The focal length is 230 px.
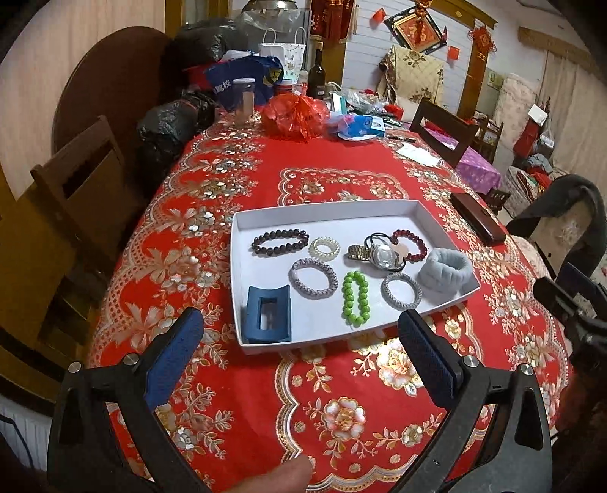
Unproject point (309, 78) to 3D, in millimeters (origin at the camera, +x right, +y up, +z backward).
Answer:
(39, 696, -774)

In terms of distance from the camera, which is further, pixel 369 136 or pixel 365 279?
pixel 369 136

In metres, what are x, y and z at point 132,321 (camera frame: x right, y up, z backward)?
(-0.223, -0.096, -0.242)

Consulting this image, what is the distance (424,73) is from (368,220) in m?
2.944

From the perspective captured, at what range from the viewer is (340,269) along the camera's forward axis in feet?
1.052

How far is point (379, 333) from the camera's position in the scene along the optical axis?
0.259 meters

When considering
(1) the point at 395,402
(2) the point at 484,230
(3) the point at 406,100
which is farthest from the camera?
(3) the point at 406,100

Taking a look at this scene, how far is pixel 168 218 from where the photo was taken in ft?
1.244

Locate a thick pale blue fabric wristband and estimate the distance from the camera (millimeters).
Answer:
[445, 270], 274 millimeters

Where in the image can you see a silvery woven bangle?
(313, 277)

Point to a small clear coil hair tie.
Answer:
[324,248]

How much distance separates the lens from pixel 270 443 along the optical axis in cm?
16.9

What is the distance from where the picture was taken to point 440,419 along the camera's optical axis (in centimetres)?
17.8

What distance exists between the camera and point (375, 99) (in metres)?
1.001

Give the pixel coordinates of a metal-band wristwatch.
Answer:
(381, 256)

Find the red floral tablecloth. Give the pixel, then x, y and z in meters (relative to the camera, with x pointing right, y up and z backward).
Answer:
[265, 398], at (-0.035, -0.154, -0.203)

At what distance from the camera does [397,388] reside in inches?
8.32

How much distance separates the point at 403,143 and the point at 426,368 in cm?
81.8

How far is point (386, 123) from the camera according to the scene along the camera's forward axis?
0.864 m

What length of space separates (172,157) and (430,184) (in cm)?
82.6

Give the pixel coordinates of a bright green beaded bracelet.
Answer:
[356, 297]

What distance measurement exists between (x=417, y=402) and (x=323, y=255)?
23.3 cm

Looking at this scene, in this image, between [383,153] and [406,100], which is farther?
[406,100]
